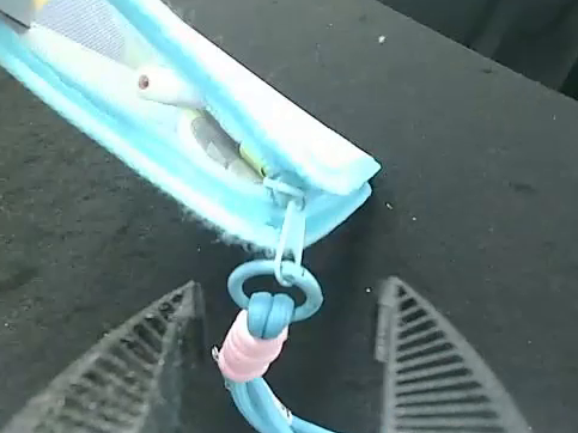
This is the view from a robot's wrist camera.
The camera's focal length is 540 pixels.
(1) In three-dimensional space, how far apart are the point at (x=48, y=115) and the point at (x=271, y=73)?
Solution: 13.9 centimeters or so.
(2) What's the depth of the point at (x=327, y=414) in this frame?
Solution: Maybe 21.4 centimeters.
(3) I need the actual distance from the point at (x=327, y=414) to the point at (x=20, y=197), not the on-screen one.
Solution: ~17.0 centimeters
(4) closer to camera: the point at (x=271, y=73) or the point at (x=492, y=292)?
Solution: The point at (x=492, y=292) is nearer the lens.
